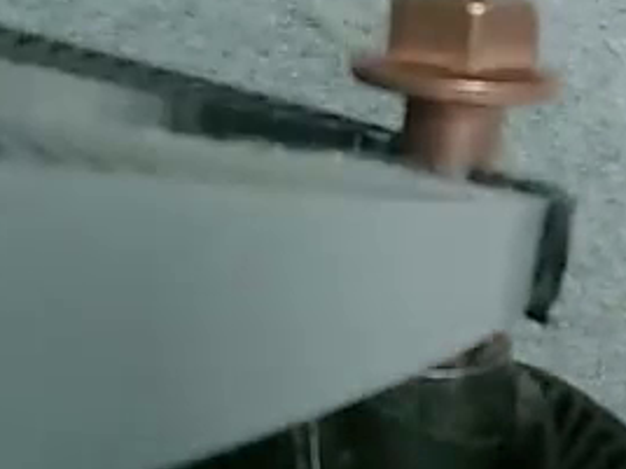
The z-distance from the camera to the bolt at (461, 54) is 9.3 cm.
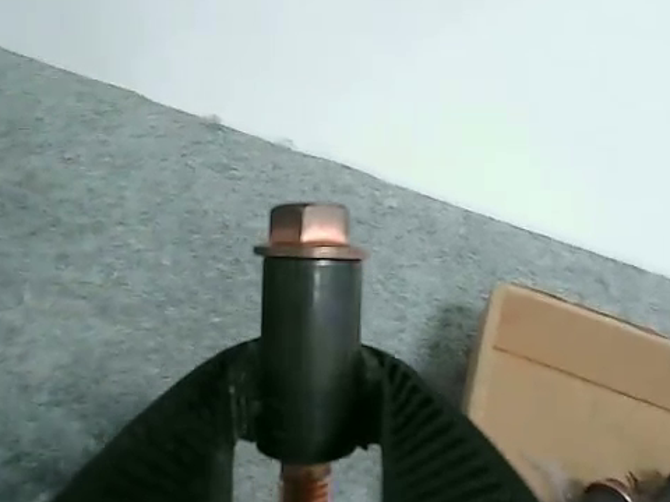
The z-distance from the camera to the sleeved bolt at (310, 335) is 11.5 cm.
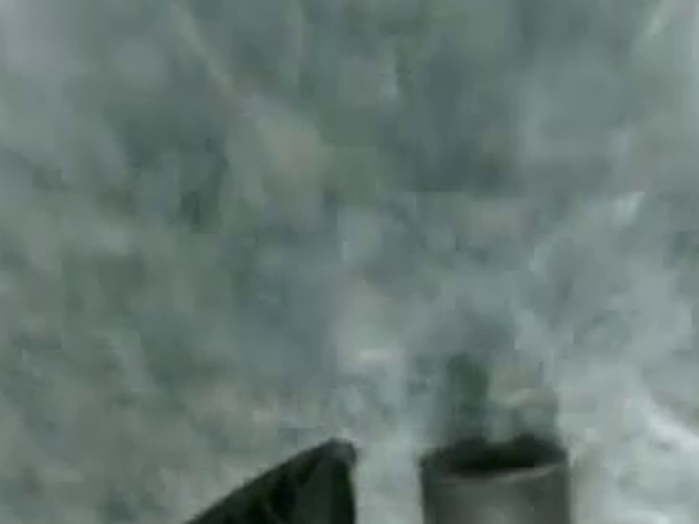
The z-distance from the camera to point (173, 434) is 13.8 cm.
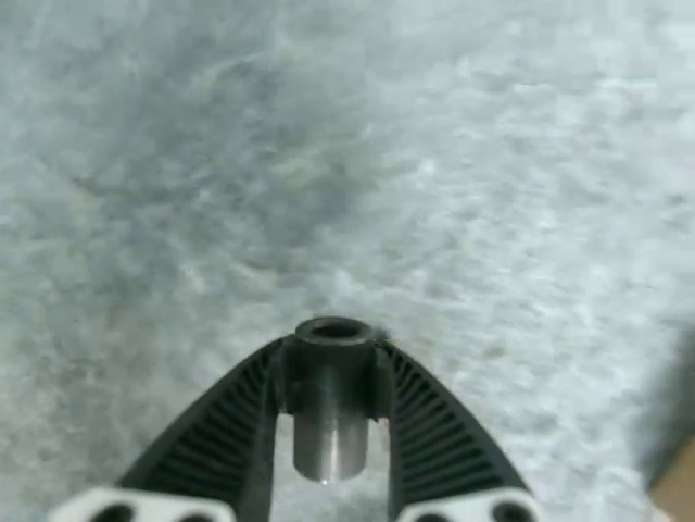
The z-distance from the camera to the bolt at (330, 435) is 11.6 cm.
